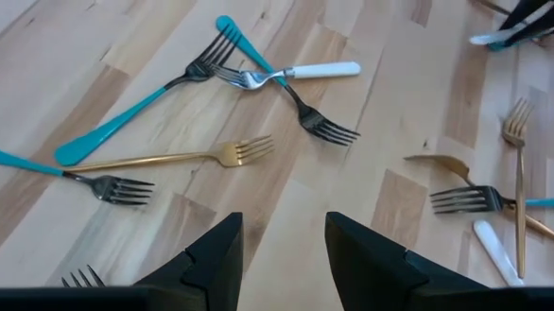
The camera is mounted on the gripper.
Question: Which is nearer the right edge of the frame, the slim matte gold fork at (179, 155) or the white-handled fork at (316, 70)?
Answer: The white-handled fork

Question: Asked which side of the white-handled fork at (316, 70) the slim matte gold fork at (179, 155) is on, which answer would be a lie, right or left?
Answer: Right

